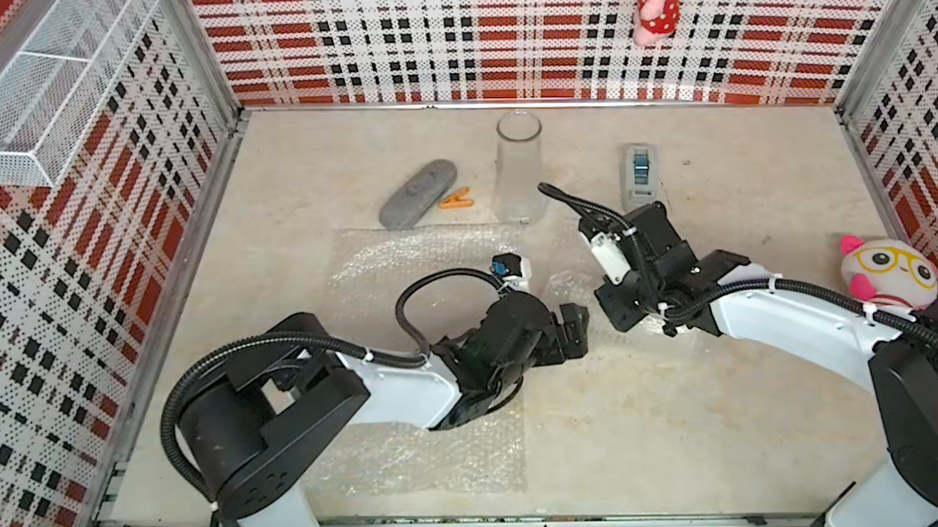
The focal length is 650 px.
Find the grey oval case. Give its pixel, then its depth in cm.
(413, 200), 106.1 cm
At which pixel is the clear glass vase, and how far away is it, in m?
(519, 169), 0.995 m
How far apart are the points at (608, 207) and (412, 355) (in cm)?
26.2
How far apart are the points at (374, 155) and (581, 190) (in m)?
0.376
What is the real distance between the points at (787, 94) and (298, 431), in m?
1.102
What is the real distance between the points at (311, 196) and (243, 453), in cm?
69.4
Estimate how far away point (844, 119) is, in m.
1.249
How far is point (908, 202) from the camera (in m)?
1.105
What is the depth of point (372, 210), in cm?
108.9
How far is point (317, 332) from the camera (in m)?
0.514
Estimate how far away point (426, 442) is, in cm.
84.7
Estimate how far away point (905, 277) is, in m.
0.917
